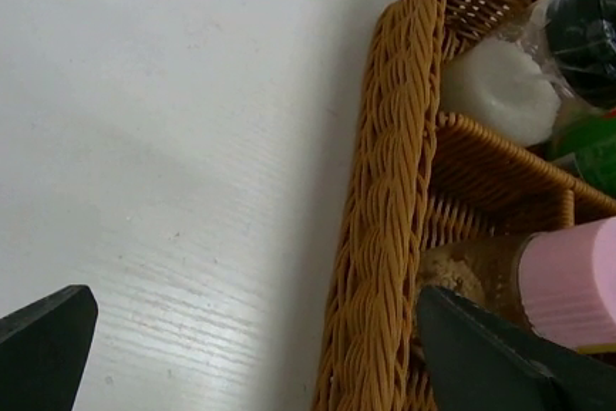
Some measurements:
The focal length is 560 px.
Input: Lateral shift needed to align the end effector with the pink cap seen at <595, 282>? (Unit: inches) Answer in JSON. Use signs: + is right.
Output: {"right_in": 4.6}
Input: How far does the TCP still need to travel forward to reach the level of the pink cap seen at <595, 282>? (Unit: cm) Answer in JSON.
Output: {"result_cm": 2.6}
